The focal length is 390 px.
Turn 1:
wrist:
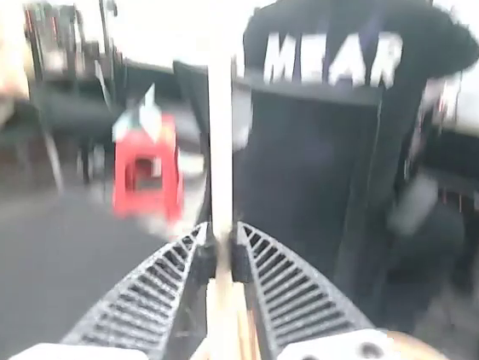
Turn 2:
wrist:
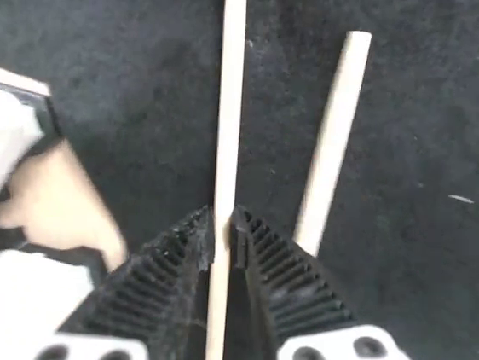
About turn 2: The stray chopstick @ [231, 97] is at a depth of 5.0 inches.
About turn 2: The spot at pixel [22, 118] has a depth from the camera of 4.4 inches.
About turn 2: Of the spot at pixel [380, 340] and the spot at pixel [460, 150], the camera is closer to the spot at pixel [380, 340].
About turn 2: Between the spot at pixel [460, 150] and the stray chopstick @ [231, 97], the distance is 3.1 inches.
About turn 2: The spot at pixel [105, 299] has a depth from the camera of 3.6 inches.
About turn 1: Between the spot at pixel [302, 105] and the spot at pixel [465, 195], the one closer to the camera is the spot at pixel [302, 105].
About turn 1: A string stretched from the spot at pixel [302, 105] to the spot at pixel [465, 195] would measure 41.2 inches.
